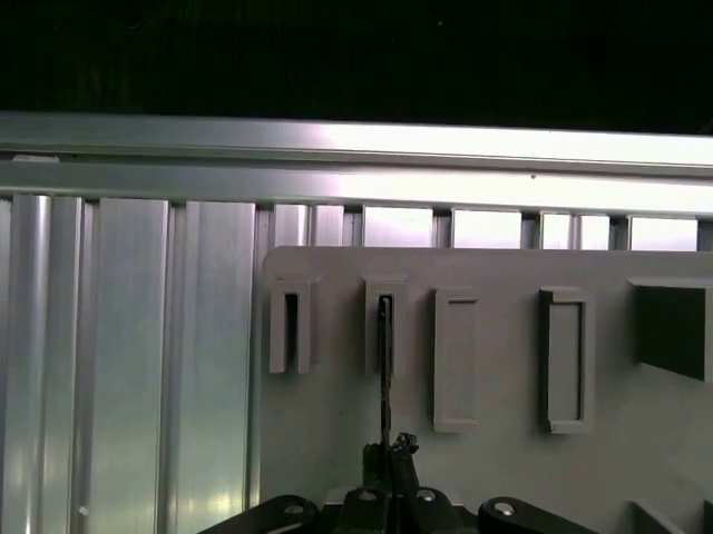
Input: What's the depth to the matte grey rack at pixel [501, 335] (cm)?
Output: 18.9 centimetres
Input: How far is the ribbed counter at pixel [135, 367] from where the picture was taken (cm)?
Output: 19.6 centimetres
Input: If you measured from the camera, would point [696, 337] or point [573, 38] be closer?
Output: point [696, 337]
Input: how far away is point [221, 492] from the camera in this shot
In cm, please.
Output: 19.6 centimetres
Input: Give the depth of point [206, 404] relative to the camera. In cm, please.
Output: 19.6 centimetres
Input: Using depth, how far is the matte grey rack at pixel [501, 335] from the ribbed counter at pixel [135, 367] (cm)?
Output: 16.2 centimetres
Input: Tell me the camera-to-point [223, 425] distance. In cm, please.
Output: 19.6 centimetres
